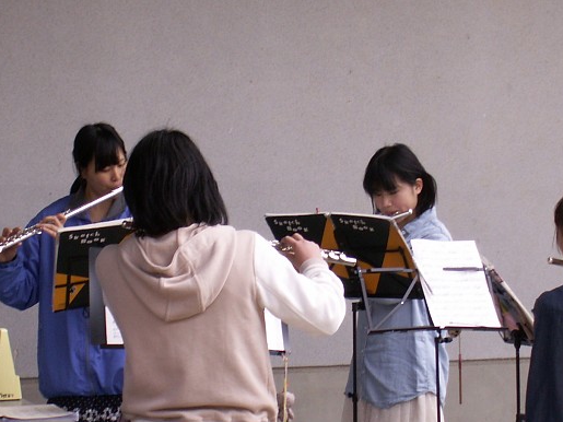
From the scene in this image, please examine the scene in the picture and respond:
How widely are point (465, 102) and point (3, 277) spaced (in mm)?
2402

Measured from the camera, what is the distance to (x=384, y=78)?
5474mm

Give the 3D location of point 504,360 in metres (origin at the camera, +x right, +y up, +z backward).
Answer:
(0.95, -0.63, -5.56)

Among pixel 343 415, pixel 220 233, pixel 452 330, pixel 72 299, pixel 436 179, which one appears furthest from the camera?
pixel 436 179

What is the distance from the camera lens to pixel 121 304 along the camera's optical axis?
2.70 metres

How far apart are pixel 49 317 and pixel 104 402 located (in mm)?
278

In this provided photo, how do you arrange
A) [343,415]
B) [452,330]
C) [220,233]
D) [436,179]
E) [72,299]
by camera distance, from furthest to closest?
1. [436,179]
2. [343,415]
3. [452,330]
4. [72,299]
5. [220,233]

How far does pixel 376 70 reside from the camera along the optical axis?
5.47 meters

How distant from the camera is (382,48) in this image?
5479 millimetres

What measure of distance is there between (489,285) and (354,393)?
86 cm

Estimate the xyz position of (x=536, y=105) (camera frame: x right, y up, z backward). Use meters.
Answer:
(1.09, 0.45, -5.64)

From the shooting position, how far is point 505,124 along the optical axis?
5603 millimetres

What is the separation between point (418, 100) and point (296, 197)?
67 centimetres

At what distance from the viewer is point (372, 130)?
5.45 meters

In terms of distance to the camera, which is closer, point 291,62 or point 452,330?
point 452,330

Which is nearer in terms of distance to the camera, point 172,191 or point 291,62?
point 172,191

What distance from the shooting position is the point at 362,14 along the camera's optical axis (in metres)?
5.46

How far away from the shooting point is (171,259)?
263cm

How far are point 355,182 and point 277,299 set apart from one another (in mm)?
2778

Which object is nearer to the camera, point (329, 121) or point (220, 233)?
point (220, 233)

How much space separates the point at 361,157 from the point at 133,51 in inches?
39.5

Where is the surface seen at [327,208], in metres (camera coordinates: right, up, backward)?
(0.19, 0.01, -5.38)

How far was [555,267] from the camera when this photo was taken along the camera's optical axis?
559 cm
